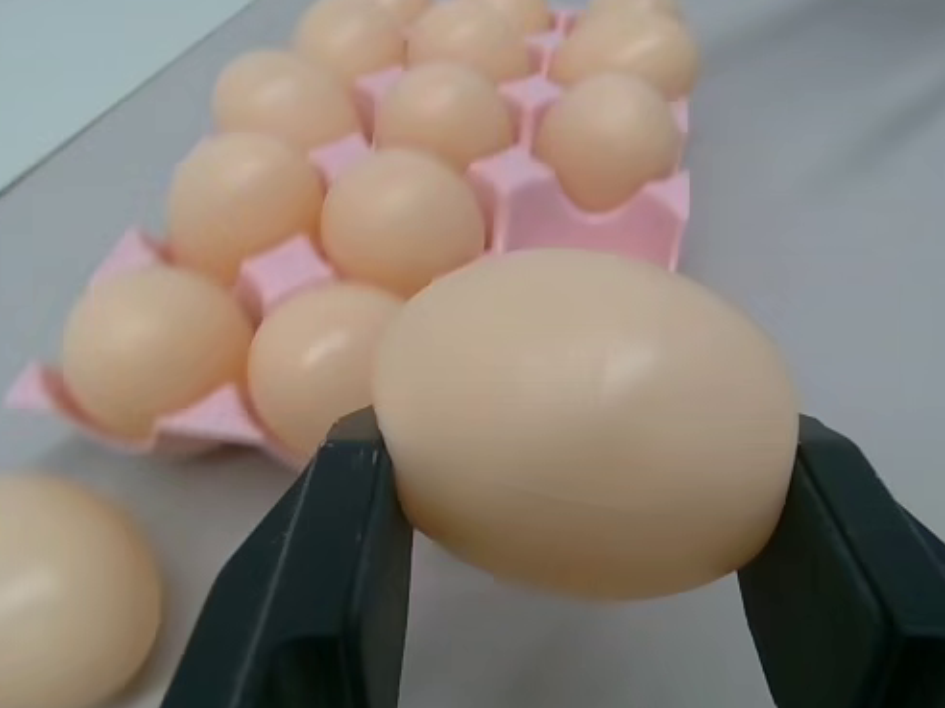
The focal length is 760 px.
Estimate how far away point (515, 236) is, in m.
0.186
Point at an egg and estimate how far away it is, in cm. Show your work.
Position in the image: (590, 417)
Edges: (373, 381), (791, 465)
Size in pixels = √((791 - 373)² + (465 - 381)²) = 426 px
True size ≈ 4.5 cm
Depth = focal length × true size / size in pixels = 760 × 4.5 / 426 = 8.0 cm
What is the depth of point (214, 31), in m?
0.330
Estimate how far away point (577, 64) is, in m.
0.226
